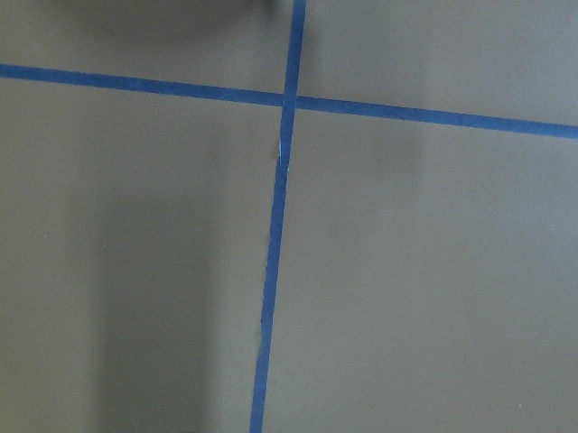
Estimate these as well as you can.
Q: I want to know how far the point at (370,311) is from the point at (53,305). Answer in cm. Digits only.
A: 25.0
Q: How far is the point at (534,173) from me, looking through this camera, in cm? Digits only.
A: 33.7
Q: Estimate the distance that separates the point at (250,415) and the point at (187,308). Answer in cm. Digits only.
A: 10.0
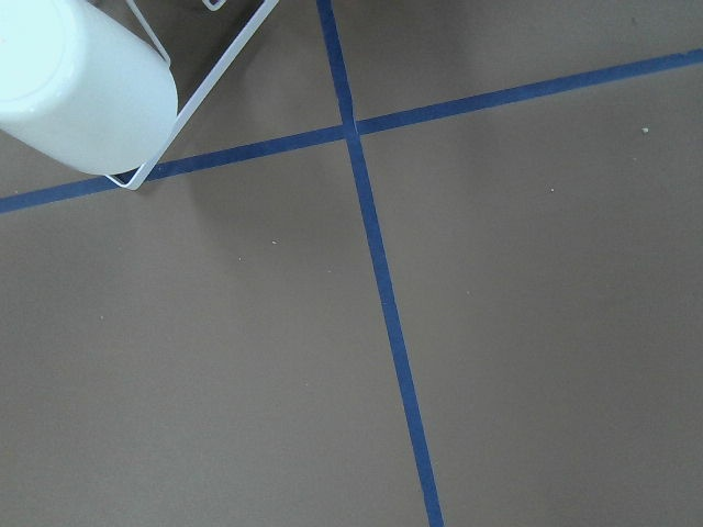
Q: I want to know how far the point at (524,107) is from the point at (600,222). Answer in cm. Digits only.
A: 9.5
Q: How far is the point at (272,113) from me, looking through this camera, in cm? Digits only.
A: 34.8
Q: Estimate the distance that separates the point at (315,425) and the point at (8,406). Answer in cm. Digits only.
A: 21.3
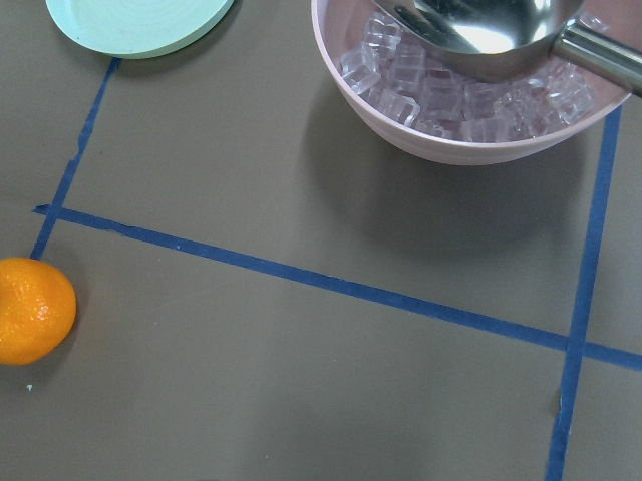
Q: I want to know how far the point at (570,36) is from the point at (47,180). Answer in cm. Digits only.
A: 39.1
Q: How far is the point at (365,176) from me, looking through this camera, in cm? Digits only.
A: 35.0
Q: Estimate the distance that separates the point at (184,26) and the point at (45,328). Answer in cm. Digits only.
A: 26.6
